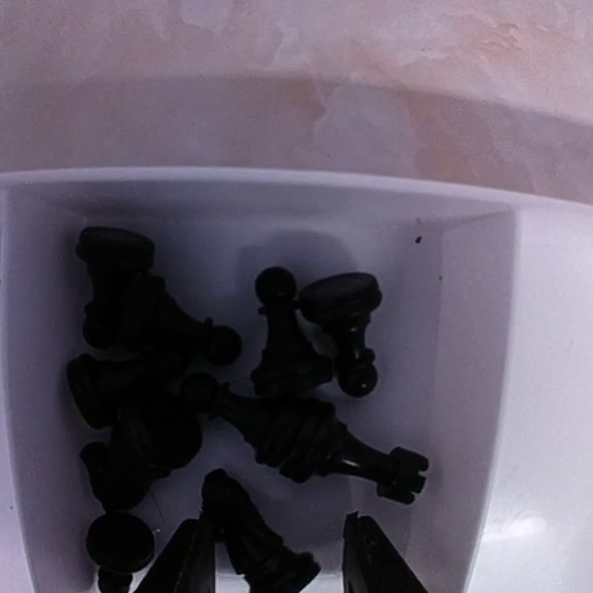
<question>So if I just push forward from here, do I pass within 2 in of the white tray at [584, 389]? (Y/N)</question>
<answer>N</answer>
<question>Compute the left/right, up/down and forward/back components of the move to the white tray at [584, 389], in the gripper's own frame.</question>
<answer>3.1 in right, then 1.0 in up, then 0.6 in forward</answer>
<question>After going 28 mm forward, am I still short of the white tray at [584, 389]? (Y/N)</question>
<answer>N</answer>
